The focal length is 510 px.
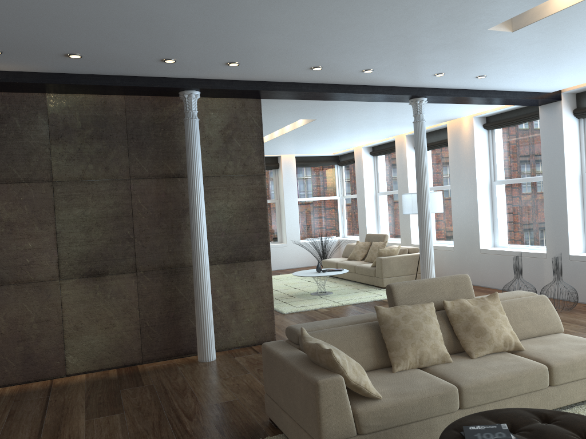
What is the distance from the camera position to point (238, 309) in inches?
232

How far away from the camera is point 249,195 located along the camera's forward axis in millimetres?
5941

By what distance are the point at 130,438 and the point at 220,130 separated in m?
3.40

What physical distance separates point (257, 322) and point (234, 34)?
3314mm

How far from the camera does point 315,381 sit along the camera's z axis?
9.59 ft

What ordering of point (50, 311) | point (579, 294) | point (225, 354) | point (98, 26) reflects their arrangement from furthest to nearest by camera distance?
point (579, 294) → point (225, 354) → point (50, 311) → point (98, 26)

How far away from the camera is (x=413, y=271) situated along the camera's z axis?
9.50 meters

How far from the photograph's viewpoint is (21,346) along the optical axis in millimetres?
5045

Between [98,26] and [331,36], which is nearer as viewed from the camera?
[98,26]

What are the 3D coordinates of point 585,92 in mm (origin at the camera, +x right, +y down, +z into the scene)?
(4152, -1809, 7212)

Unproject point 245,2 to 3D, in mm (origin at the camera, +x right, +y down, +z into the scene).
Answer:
(-319, -1472, 3432)

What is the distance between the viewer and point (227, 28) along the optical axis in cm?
390

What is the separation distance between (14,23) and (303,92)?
9.93 feet

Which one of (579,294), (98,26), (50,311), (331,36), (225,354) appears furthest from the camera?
(579,294)

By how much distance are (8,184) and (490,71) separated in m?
5.26

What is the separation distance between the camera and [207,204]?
226 inches

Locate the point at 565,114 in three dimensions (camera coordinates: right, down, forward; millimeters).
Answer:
(3907, -1505, 7272)

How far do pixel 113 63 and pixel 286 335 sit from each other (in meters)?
2.89

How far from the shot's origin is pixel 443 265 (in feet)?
32.5

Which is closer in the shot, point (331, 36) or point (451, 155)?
point (331, 36)

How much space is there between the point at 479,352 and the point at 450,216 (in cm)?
669

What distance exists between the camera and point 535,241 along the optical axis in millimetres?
8232

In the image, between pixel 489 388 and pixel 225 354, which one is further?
pixel 225 354
